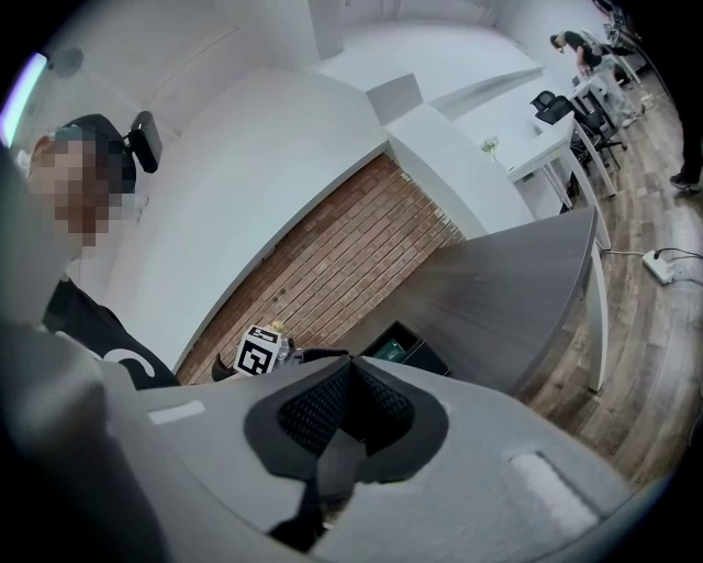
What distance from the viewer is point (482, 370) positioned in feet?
0.611

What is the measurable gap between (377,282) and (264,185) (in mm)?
833

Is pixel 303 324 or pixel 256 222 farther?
pixel 303 324

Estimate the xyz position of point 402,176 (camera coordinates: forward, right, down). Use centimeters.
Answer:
(89.2, 30.4, -61.8)

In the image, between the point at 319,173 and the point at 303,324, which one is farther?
the point at 303,324

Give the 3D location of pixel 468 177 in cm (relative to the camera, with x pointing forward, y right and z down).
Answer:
(69.8, 61.8, -53.8)

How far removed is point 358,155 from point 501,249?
0.798 metres

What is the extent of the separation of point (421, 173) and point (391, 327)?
0.872 m

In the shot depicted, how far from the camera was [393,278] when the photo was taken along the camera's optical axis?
91.6 centimetres

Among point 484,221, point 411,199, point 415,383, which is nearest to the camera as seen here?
point 415,383

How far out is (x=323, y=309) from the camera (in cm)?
93.7

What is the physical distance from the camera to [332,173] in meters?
0.777

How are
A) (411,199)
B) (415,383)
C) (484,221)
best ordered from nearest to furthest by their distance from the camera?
(415,383) < (484,221) < (411,199)

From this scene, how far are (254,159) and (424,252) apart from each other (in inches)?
45.11

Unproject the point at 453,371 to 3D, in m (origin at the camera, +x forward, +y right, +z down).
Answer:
(0.228, 0.166, 0.152)

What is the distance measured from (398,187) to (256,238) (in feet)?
2.794

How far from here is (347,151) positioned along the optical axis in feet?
2.520

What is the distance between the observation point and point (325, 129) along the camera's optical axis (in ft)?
2.491

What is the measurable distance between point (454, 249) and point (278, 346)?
77.0cm

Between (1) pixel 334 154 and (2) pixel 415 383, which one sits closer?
(2) pixel 415 383

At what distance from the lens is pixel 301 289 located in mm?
936

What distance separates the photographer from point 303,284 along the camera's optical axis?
934mm

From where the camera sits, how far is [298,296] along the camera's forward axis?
3.078 ft
